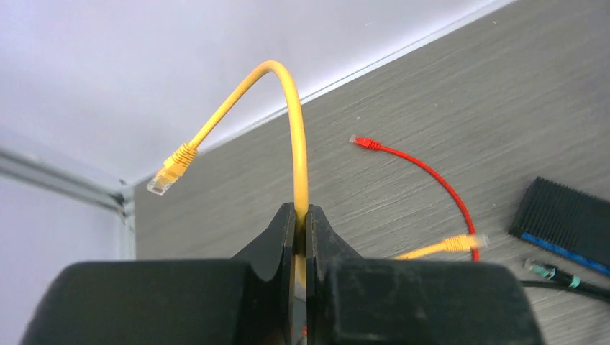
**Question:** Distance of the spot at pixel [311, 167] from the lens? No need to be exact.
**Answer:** 18 in.

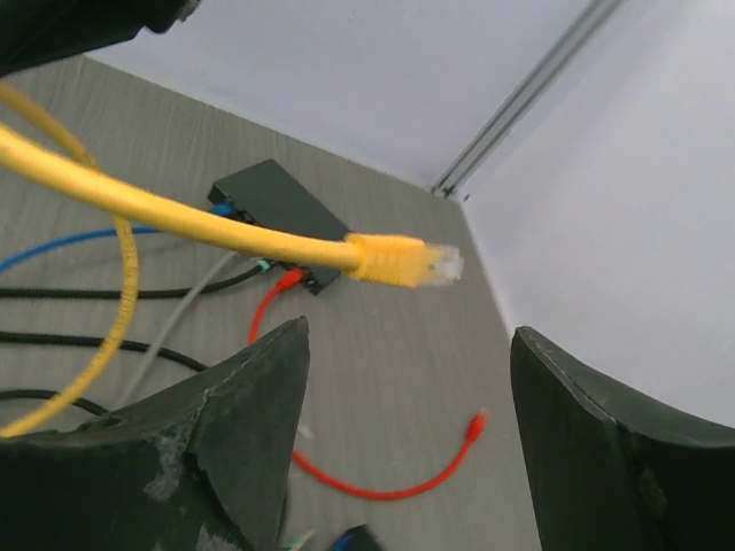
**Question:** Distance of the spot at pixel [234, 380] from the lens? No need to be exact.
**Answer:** 4 in.

